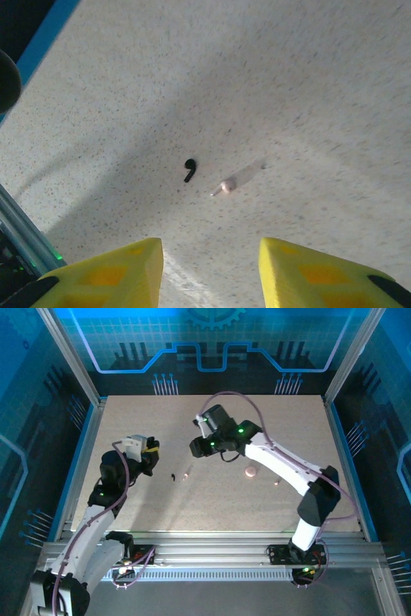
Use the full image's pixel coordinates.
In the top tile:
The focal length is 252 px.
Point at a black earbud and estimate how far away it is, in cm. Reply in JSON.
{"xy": [190, 164], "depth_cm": 33.5}
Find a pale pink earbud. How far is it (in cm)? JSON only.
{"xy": [224, 186], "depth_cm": 30.8}
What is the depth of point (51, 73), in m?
0.462
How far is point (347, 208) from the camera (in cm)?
27.1
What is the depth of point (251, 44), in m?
0.343
